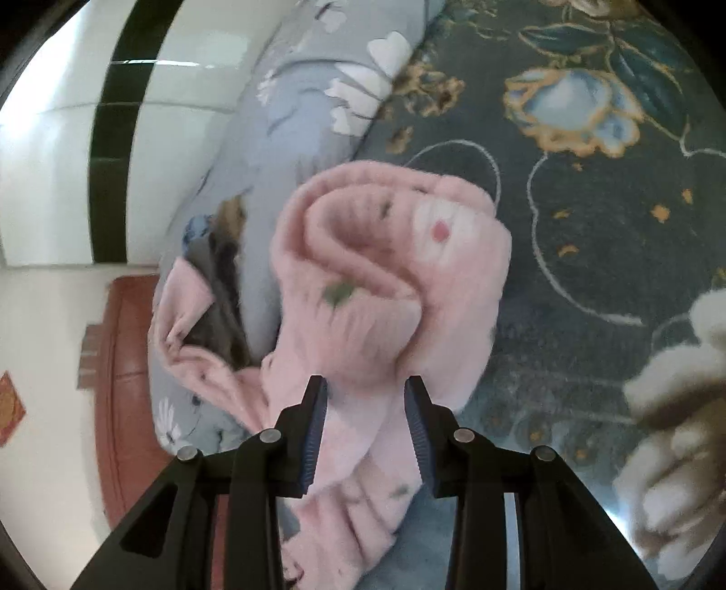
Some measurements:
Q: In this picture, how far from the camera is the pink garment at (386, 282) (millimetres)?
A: about 115 millimetres
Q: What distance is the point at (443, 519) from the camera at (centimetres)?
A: about 15.2 centimetres
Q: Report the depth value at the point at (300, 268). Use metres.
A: about 0.119 metres
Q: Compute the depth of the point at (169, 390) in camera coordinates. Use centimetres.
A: about 71.5 centimetres
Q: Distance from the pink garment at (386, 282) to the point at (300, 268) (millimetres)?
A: about 38 millimetres
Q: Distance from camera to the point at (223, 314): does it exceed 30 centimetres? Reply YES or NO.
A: YES
